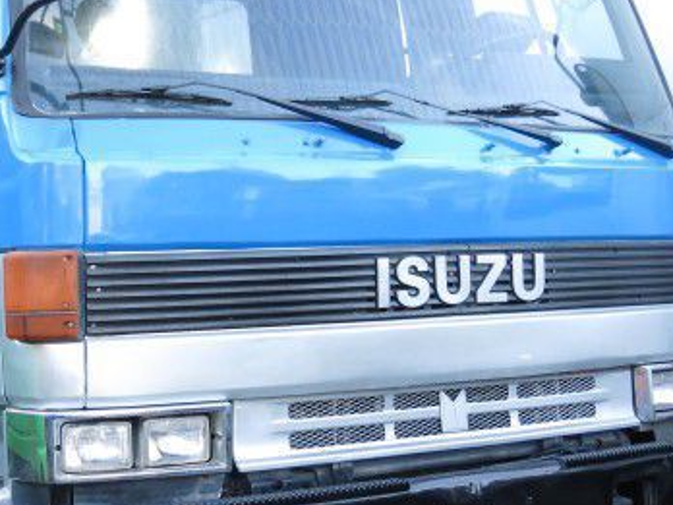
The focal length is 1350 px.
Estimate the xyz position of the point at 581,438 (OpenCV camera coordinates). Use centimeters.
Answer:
(61, 47, 355)

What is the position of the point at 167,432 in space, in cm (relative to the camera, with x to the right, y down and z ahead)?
(-36, 38, 287)

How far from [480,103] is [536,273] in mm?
478

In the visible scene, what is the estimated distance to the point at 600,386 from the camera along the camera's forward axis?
3.59 m

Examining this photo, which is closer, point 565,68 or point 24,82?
point 24,82

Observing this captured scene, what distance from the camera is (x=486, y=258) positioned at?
3.30 meters

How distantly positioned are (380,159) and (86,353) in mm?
831

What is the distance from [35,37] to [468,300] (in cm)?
119

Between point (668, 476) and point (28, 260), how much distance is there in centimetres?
174

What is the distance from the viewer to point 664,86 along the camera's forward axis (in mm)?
3998

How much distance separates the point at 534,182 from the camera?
3.37m

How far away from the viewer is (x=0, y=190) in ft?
9.47

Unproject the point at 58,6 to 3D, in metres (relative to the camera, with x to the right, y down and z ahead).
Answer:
(-0.64, -0.57, 3.06)

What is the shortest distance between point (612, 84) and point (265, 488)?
162 centimetres

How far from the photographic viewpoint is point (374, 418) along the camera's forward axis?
3.16 metres

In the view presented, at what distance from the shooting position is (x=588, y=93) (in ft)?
12.5

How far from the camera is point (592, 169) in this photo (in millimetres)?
3502

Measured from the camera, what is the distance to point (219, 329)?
9.61ft

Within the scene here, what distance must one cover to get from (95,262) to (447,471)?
1.00 m

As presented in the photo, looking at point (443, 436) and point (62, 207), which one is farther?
point (443, 436)
